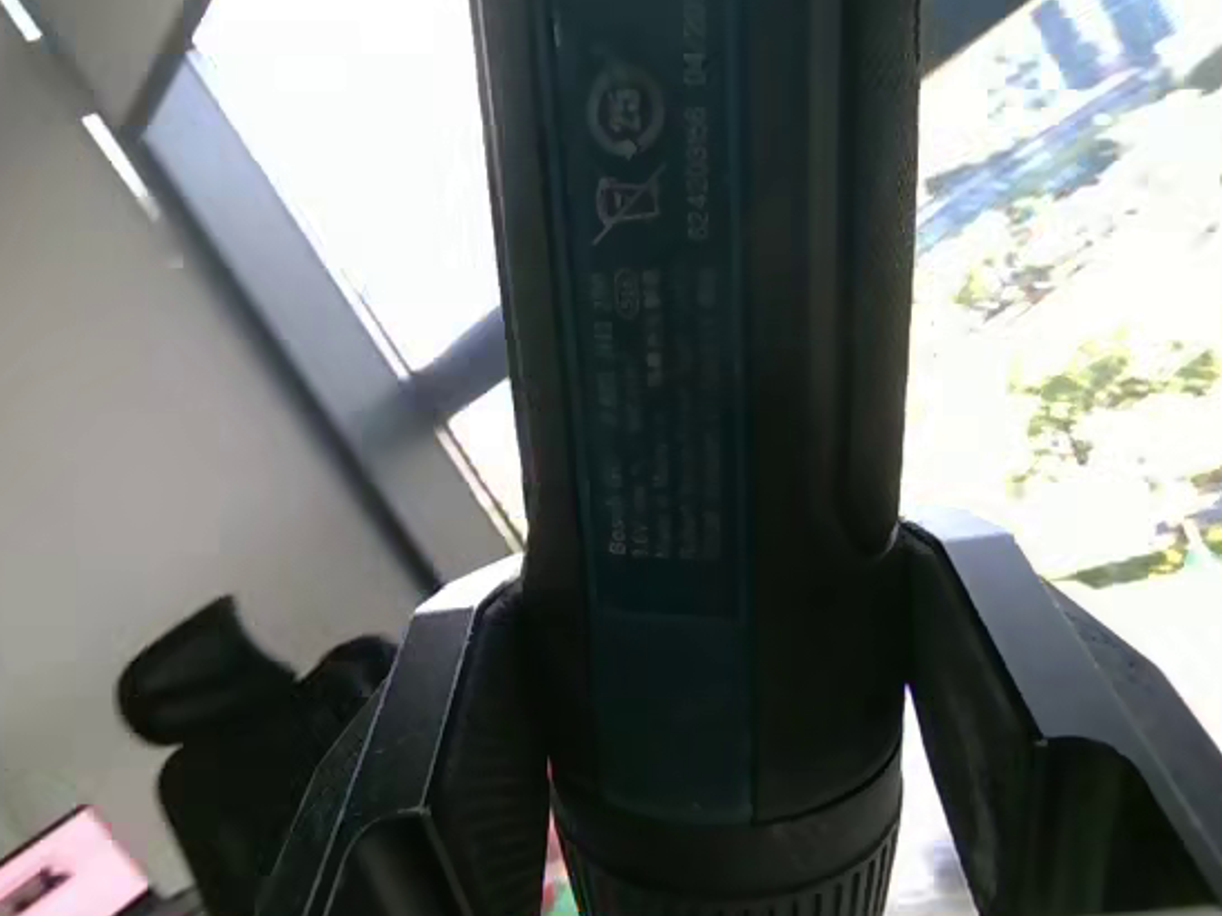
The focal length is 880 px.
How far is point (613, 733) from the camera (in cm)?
8.3
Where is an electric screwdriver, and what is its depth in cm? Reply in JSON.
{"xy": [704, 139], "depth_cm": 6.4}
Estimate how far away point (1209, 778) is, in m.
0.06
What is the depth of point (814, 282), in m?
0.07
